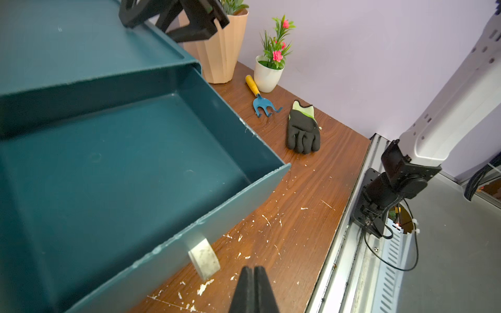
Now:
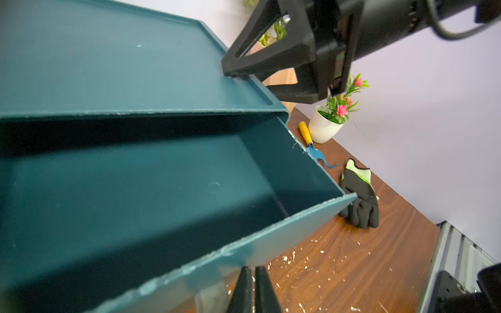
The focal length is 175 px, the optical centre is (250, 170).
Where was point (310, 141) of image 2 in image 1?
[257, 92]
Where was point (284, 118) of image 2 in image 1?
[199, 69]
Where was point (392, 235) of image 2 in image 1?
[332, 153]
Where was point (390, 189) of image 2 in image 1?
[331, 119]
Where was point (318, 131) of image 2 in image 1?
[263, 81]
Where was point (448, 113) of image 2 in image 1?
[362, 39]
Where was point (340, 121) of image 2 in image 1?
[277, 66]
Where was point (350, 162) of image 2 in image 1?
[295, 103]
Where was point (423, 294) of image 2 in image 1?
[355, 187]
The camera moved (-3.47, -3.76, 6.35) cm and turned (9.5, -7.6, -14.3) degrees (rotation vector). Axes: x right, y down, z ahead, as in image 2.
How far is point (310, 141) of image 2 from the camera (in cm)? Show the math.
Match in image 1: (257, 92)
Lens distortion: small, but non-square pixels can throw off triangulation
Depth ≈ 54.8 cm
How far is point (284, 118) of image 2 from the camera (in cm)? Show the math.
Match in image 1: (199, 69)
Lens distortion: small, but non-square pixels can throw off triangulation
Depth ≈ 15.4 cm
